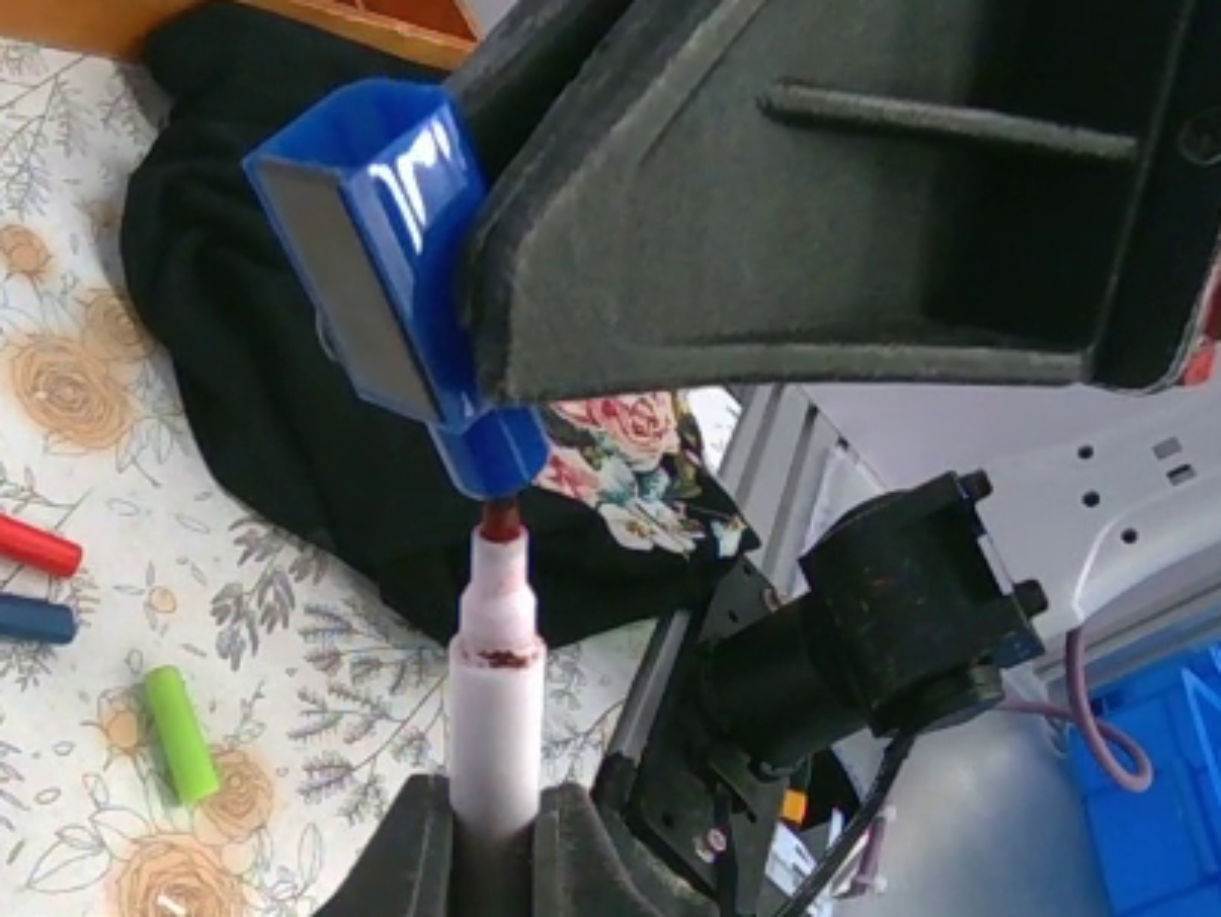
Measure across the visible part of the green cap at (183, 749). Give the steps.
Real span ≈ 4.1 cm
Edge pixels: (157, 669), (201, 801)
Span in pixels = sqrt((201 - 157)^2 + (801 - 669)^2) = 139 px
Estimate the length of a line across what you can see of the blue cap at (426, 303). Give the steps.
Real span ≈ 3.5 cm
Edge pixels: (329, 95), (515, 494)
Span in pixels = sqrt((515 - 329)^2 + (494 - 95)^2) = 440 px
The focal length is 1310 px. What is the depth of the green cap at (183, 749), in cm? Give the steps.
Depth = focal length * real span / span in pixels = 1310 * 4.1 / 139 = 38.6 cm
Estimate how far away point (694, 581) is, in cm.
58.8
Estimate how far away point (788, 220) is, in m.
0.12
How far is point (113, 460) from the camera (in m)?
0.42
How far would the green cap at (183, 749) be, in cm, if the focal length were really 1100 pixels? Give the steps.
Depth = focal length * real span / span in pixels = 1100 * 4.1 / 139 = 32.4 cm
